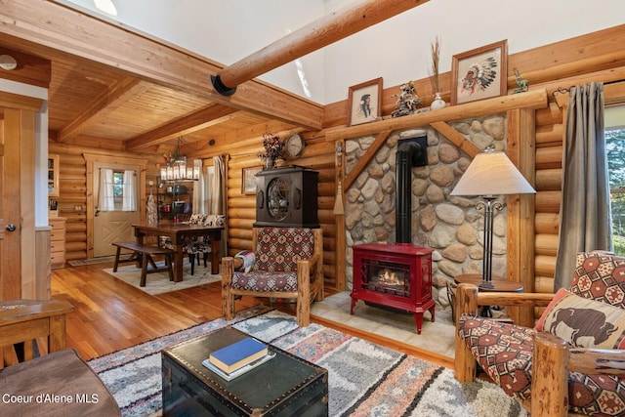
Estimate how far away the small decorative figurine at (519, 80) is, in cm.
268.4
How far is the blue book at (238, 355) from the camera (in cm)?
137.0
